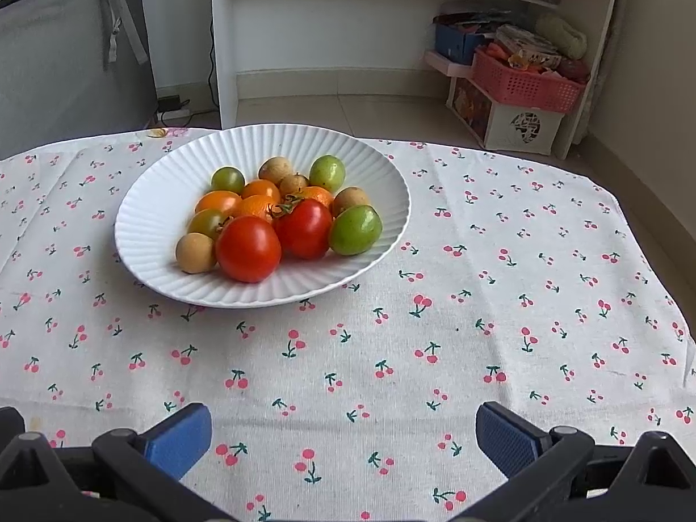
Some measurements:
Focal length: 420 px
Would a robot that believes the pale yellow fruit at (193, 249) is further right than the green fruit at (357, 226) in this view be mistaken?
a. yes
b. no
a

Compared with the spot now at the image centre, does the white cherry-print cloth at (518, 290) slip out of the picture earlier or later when the camera turns left?
a. earlier
b. later
a

For an observer opposite the camera and looking at it, does the green fruit at (357, 226) appear to the left of the pale yellow fruit at (193, 249)?
a. no
b. yes
b

Sliding the white cherry-print cloth at (518, 290) straight sideways out of the frame, which way is the longer trip, right or left?
a. right
b. left
b

